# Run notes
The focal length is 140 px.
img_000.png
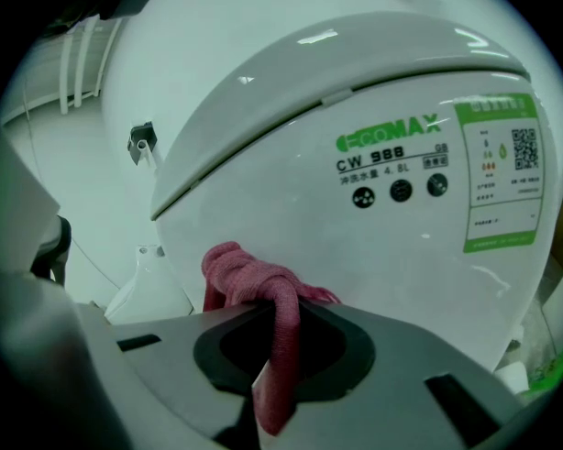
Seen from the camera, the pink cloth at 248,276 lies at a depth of 10 cm.
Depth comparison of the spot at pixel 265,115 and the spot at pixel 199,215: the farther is the spot at pixel 199,215.
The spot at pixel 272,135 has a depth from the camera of 6 cm.
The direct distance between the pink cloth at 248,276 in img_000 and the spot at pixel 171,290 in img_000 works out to 108 cm.
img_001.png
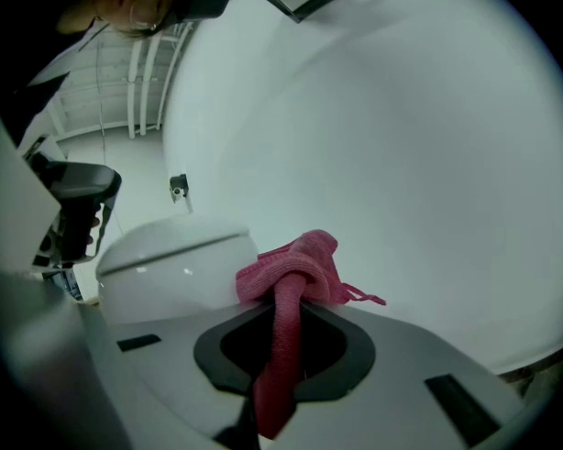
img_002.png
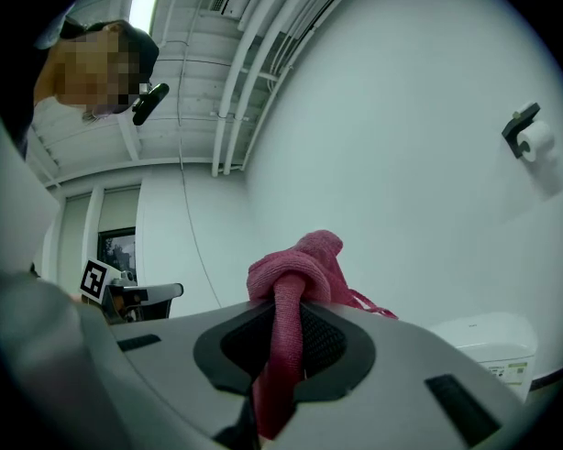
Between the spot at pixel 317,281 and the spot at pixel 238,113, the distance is 168 cm.
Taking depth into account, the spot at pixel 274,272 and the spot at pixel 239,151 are 231 cm apart.
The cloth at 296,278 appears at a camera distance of 10 cm.
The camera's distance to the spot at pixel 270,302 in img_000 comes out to 9 cm.
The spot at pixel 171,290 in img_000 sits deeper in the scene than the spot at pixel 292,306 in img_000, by 68 cm.
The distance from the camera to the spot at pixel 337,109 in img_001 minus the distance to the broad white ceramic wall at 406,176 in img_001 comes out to 3 cm.
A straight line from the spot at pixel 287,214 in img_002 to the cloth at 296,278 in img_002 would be 109 cm long.
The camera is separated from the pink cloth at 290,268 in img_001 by 10 cm.
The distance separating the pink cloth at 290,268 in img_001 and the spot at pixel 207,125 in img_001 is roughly 65 cm.
